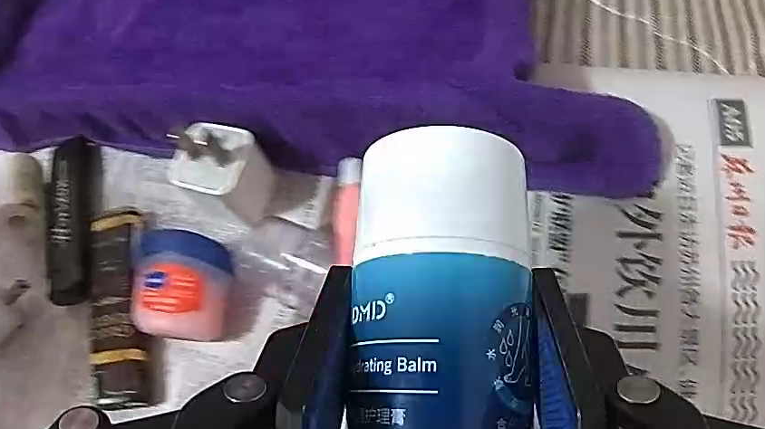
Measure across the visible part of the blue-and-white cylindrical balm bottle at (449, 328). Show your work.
True size ≈ 3.3 cm
Edge pixels: (350, 325), (534, 331)
Apparent size = √((534 − 350)² + (331 − 325)²) = 184 px
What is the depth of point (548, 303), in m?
0.098
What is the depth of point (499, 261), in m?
0.098
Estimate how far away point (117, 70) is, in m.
0.245
